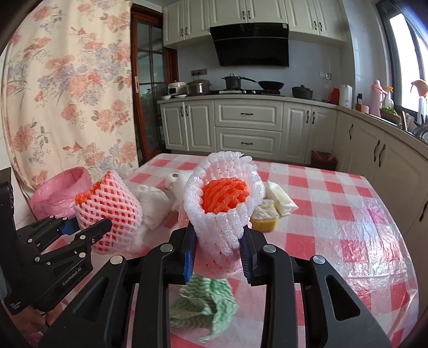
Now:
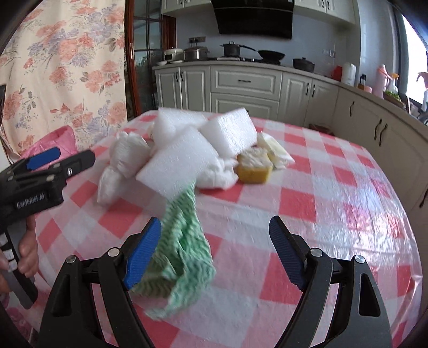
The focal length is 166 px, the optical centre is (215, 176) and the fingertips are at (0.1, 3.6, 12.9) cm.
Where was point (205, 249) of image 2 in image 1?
[228, 290]
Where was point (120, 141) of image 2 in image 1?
[144, 197]
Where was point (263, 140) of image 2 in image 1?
[269, 190]
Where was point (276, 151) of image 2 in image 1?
[281, 200]
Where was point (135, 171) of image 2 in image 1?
[159, 223]
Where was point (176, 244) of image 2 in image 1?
[208, 289]
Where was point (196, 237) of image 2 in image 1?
[220, 282]
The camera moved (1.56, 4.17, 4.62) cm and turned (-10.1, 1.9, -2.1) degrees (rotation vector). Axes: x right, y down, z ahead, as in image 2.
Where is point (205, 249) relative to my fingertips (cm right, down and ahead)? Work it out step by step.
Match in image 1: (228, 290)
Lens distortion: too large to triangulate
Estimated depth ≈ 15.7 cm
Right of the camera ≈ -1.0 cm
Down from the camera ≈ 7.5 cm
Offset = (right, down, depth) - fingertips = (-1.0, 7.5, 15.7) - (0.1, 3.6, 12.9) = (-1.1, 3.9, 2.8) cm
Between the fingers? no
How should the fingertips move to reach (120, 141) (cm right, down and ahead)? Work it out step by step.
Match in image 1: (144, 197)
Lens distortion: too large to triangulate
Estimated depth ≈ 24.0 cm
Right of the camera ≈ -15.8 cm
Down from the camera ≈ -6.0 cm
Offset = (right, down, depth) - fingertips = (-15.8, -6.0, 24.0) - (0.1, 3.6, 12.9) = (-15.9, -9.6, 11.1) cm
Between the fingers? no
